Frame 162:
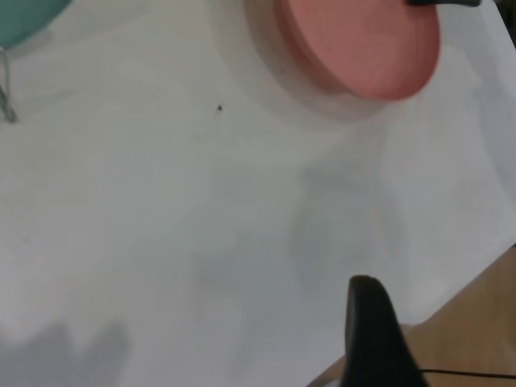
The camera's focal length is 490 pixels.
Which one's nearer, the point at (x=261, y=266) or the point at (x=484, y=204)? point at (x=261, y=266)
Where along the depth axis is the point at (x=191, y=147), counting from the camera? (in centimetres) 29.1
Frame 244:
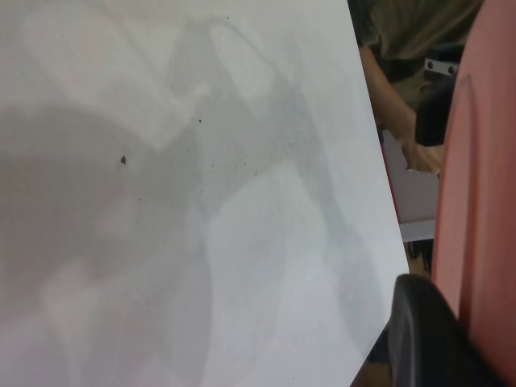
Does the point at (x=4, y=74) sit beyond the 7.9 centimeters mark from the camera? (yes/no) Yes.
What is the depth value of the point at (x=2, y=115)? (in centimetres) 12.9
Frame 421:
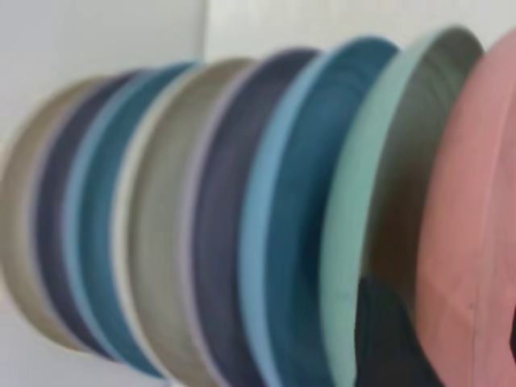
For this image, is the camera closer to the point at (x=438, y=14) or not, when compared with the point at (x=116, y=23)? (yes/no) Yes.
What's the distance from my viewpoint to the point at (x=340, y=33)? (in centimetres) 48.0
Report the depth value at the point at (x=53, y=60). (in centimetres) 49.8
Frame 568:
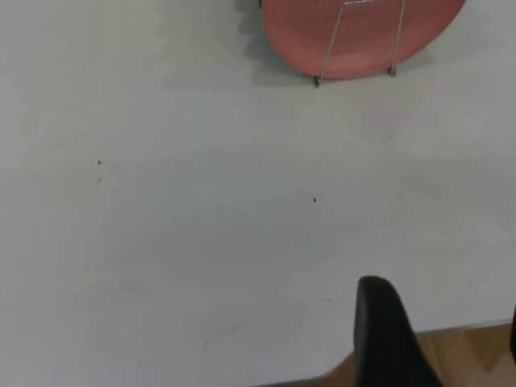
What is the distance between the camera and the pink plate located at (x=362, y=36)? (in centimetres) 47.0
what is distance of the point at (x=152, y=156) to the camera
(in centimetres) 47.6
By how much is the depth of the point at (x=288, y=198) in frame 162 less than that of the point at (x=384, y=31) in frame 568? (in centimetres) 15.1
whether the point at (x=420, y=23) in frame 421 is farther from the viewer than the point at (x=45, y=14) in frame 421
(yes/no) No.
